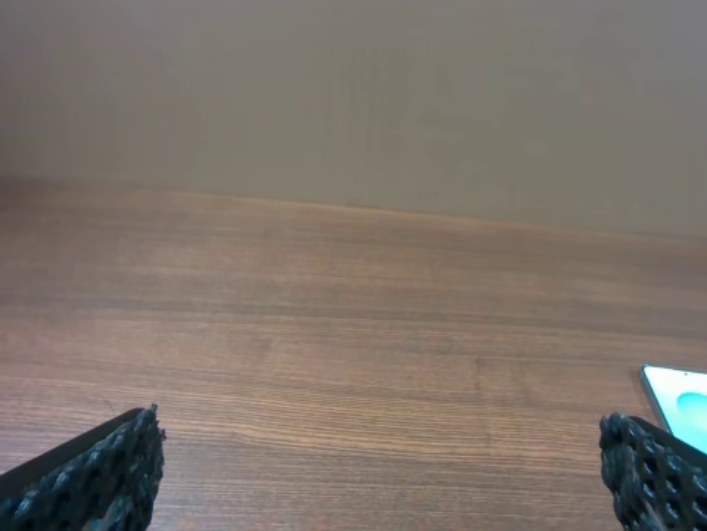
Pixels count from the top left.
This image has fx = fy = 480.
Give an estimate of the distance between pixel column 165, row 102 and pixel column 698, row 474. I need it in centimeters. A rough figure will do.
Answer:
about 64 centimeters
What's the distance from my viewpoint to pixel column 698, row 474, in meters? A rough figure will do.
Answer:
about 0.07 meters
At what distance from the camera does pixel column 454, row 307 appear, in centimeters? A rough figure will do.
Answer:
about 44 centimeters
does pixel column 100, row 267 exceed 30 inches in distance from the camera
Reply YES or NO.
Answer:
NO
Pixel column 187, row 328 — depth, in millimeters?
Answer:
about 398 millimeters
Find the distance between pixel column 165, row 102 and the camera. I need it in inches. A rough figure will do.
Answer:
about 23 inches
